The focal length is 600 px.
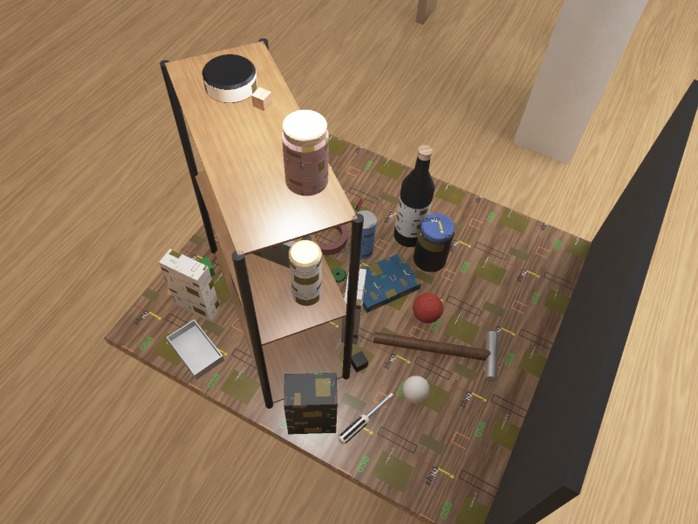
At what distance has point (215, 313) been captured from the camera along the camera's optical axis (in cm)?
135.9

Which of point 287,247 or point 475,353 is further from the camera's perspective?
point 475,353

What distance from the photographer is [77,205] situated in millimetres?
2354

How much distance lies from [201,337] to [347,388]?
1.127ft

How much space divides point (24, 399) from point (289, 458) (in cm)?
87.2

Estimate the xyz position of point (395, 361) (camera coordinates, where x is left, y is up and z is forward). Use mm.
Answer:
(-103, -218, 1315)

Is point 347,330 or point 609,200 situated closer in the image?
point 347,330

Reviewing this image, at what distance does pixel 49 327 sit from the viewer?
2053 millimetres

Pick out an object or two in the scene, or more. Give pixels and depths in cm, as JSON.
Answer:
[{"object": "bottle", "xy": [414, 199], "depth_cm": 133.8}, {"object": "box", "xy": [388, 282], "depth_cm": 139.8}, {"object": "cube", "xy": [359, 361], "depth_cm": 128.0}, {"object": "ball", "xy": [416, 389], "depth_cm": 122.2}]

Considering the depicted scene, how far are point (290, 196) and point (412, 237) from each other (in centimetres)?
65.0

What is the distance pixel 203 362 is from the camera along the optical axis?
129.4 cm

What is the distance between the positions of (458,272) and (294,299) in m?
0.533

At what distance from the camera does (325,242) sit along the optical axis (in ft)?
4.883

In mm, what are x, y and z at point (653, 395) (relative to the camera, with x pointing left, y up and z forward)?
(-1017, -444, 1992)

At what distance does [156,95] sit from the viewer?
2.723 meters

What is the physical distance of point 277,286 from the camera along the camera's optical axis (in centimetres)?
108.6

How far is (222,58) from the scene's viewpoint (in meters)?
0.964

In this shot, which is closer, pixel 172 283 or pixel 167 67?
pixel 167 67
